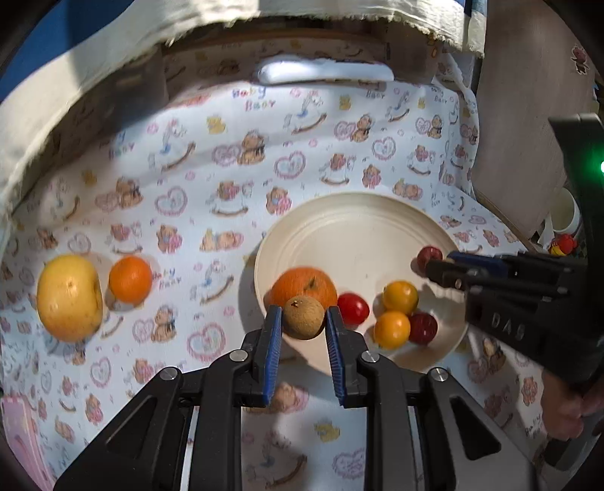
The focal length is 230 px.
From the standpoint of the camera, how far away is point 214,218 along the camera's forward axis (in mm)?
240

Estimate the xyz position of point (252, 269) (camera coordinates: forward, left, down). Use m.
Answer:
(0.219, 0.047, 0.016)

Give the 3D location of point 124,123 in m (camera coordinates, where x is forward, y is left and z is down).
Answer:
(0.138, 0.157, -0.115)

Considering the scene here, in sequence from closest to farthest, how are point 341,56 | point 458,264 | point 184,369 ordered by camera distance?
point 458,264, point 184,369, point 341,56

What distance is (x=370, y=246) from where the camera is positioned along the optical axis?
22.5 centimetres

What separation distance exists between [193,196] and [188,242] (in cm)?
5.2

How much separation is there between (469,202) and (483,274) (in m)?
0.296

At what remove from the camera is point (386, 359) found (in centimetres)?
7.6

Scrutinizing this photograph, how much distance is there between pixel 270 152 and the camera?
218mm

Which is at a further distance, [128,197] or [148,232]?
[148,232]

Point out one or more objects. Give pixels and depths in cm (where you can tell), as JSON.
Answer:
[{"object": "cream plate", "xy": [355, 226], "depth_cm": 24.0}, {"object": "yellow apple", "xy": [70, 298]}, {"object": "small brown longan", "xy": [304, 317], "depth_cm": 11.2}, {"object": "small orange", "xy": [130, 279], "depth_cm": 17.3}]

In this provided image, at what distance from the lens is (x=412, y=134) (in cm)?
26.2

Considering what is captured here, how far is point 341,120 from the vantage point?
0.717 ft

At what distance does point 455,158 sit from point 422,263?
27.1 cm

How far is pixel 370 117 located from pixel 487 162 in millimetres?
240

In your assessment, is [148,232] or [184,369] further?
[148,232]

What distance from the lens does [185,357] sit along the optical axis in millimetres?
163

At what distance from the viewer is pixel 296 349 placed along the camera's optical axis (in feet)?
0.490
